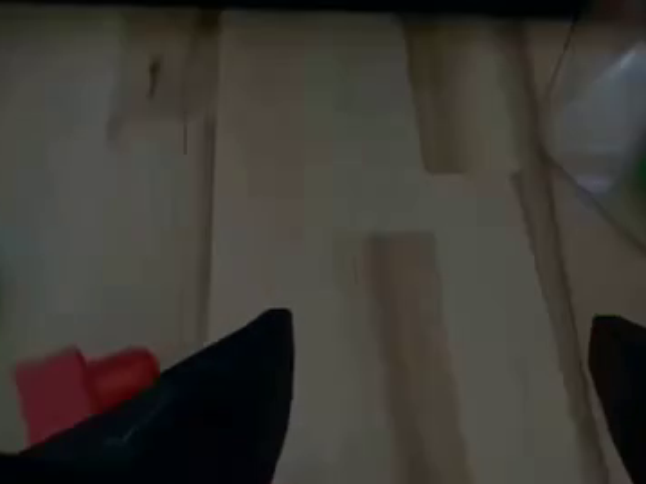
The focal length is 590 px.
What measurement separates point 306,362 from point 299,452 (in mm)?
32

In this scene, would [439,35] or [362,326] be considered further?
[439,35]

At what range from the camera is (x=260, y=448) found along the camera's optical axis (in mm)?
88

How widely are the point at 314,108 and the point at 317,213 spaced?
0.06 meters

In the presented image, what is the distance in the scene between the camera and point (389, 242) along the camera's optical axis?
0.810 feet

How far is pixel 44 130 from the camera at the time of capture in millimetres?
267

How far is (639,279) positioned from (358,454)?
0.470 ft

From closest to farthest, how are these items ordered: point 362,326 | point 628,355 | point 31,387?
point 628,355
point 31,387
point 362,326

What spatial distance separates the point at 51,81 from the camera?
27.8 cm

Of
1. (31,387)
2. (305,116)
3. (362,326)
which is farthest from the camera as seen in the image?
(305,116)

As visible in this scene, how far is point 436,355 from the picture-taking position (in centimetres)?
22.6

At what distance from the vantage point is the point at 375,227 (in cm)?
25.0

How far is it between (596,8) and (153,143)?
0.811ft

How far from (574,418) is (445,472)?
56mm

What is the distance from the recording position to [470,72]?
0.29m

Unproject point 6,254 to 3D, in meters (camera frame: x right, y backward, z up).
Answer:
(-0.121, -0.241, -0.005)

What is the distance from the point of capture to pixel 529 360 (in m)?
0.23

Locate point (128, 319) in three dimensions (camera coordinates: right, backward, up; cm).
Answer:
(-7.2, -23.0, -2.9)

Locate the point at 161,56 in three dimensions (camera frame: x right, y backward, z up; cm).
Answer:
(-7.6, -28.7, 8.8)

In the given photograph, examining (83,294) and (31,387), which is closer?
(31,387)

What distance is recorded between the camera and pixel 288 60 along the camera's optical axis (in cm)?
28.9

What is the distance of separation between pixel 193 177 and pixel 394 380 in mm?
121
